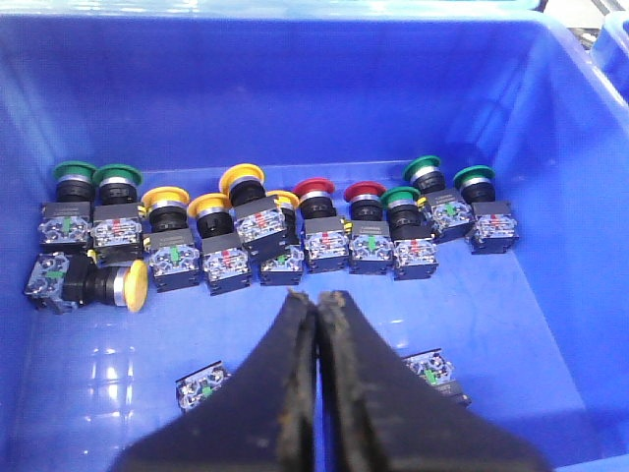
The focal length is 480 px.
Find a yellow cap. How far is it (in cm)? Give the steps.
Pixel: (239, 171)
Edges: (219, 184), (262, 169)
Span in the image = √((262 − 219)² + (184 − 169)²) = 46 px
Physical span ≈ 3.7 cm
Distance from the camera = focal length × physical span / span in the image = 480 × 3.7 / 46 = 38.6 cm
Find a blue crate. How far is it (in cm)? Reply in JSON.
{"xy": [182, 98], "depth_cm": 38.1}
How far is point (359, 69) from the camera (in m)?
0.387
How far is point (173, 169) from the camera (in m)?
0.444
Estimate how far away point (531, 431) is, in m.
0.350
